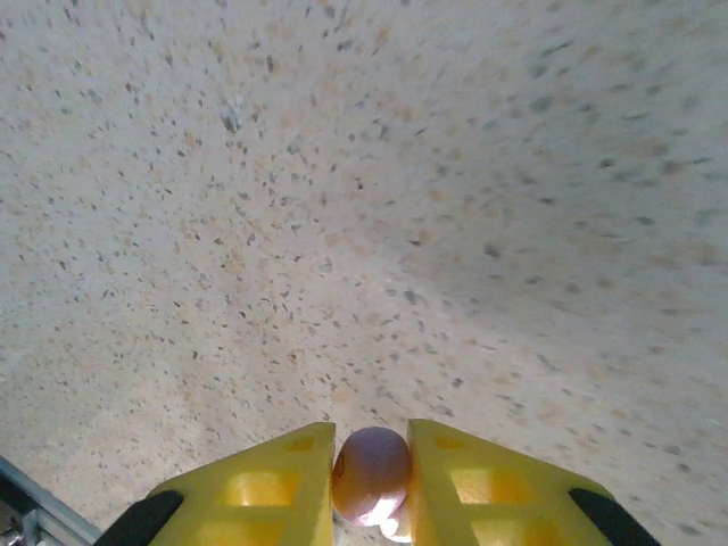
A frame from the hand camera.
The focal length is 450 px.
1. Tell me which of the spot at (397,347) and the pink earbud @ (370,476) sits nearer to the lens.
The pink earbud @ (370,476).
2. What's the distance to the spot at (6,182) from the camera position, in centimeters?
18.3 centimeters.
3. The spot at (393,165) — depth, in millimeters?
114 millimeters.
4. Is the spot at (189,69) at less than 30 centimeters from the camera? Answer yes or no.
Yes.
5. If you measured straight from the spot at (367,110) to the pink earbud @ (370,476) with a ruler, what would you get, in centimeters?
8.4 centimeters.
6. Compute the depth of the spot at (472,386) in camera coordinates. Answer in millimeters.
129 millimeters.
